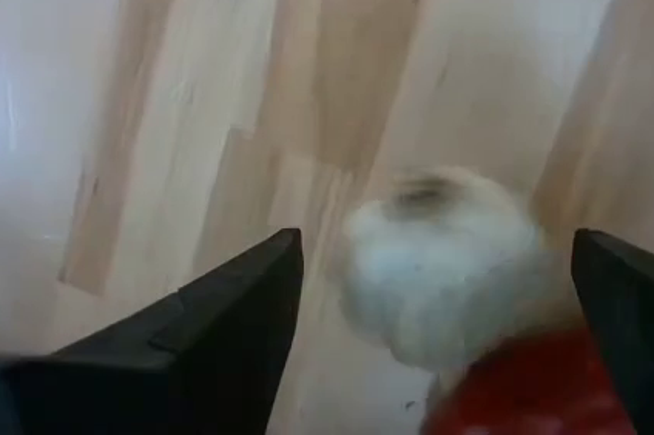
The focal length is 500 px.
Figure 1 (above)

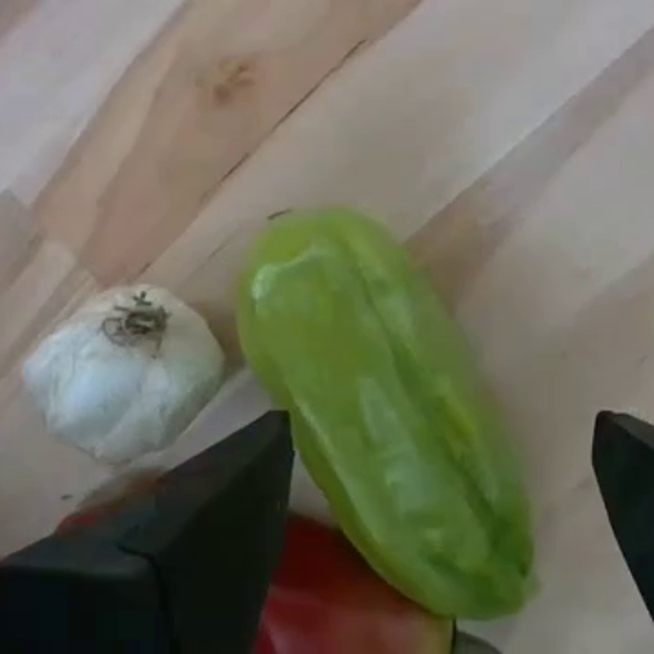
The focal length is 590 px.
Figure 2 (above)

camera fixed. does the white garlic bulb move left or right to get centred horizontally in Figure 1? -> left
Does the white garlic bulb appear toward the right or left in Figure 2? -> left
